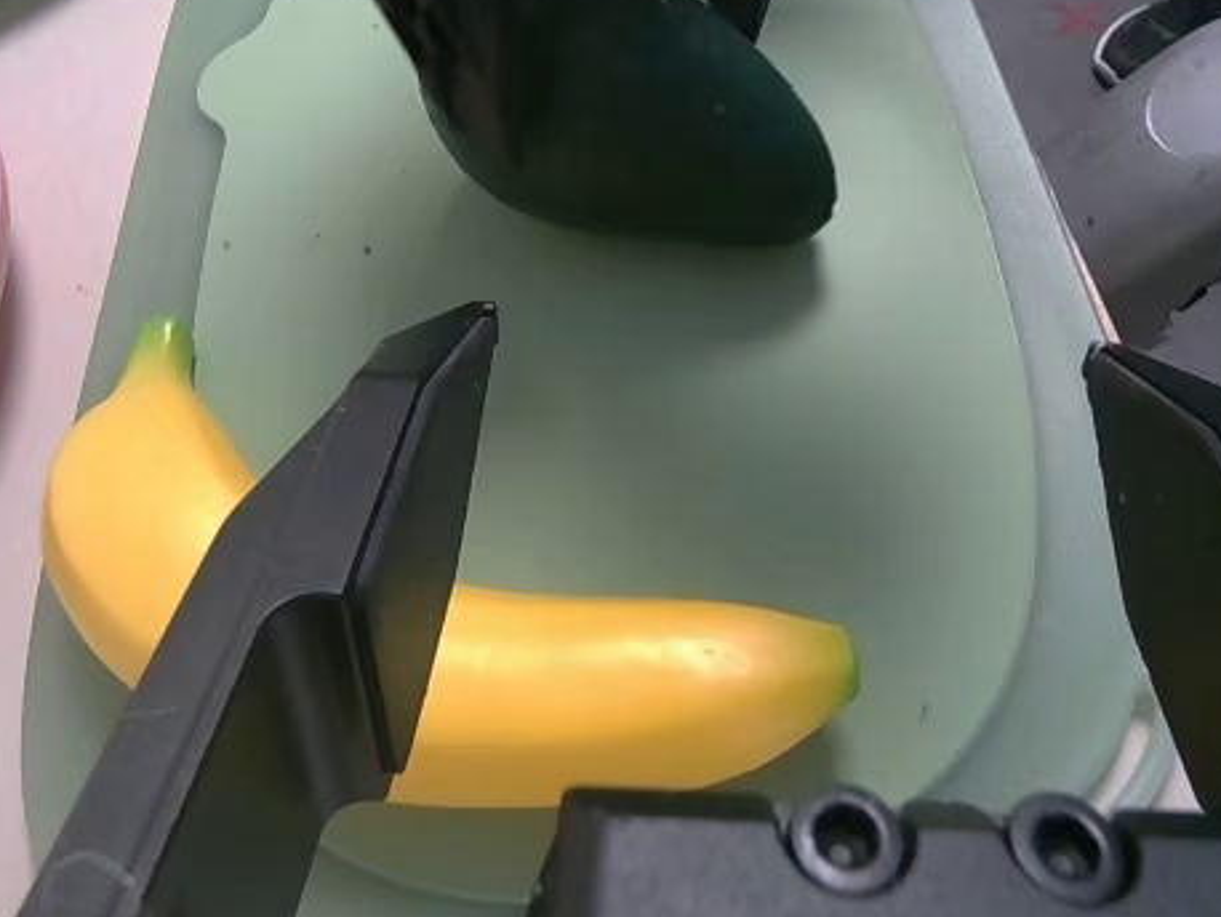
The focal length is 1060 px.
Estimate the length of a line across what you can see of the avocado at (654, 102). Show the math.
Real span ~ 5.6 cm
Endpoints: (591, 230), (703, 6)
Apparent span = sqrt((703 - 591)**2 + (230 - 6)**2) = 250 px
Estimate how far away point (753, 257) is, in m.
0.249
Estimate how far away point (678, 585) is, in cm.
20.7
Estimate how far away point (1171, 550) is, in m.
0.102
